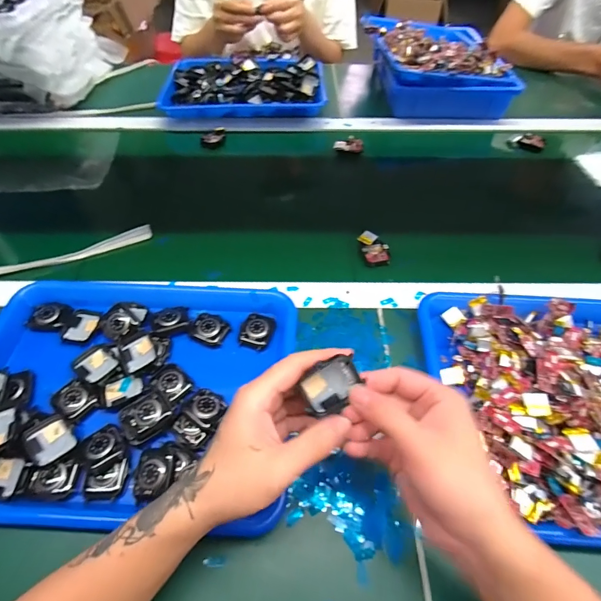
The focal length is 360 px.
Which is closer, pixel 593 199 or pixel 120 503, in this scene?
pixel 120 503

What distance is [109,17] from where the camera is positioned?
148.4 cm

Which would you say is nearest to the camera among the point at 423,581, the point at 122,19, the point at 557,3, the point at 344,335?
the point at 423,581

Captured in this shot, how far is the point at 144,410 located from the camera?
0.345m

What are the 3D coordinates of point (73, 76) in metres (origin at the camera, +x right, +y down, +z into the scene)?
(-0.445, -0.439, 0.707)

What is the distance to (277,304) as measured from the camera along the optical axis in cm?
41.8

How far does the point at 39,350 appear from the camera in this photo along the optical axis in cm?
38.7

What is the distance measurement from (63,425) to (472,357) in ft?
1.397

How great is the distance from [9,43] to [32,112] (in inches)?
5.42

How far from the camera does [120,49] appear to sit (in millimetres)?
846

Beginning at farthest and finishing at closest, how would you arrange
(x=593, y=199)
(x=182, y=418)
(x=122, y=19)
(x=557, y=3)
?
(x=122, y=19)
(x=593, y=199)
(x=557, y=3)
(x=182, y=418)

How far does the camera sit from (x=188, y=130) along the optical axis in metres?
0.705

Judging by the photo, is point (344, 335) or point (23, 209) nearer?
point (344, 335)

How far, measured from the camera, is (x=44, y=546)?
0.348 meters

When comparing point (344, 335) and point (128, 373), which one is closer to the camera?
point (128, 373)

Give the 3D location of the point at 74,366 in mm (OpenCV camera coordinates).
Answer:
(-238, 70, 371)

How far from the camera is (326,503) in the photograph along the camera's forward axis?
32.1 cm

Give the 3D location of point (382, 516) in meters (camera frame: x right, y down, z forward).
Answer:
(0.072, 0.191, 0.315)

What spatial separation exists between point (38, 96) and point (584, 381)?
0.955 metres

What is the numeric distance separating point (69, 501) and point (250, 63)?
858 mm

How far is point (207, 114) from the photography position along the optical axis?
68.8 centimetres

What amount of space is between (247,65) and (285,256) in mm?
453

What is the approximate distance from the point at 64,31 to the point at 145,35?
1.155m
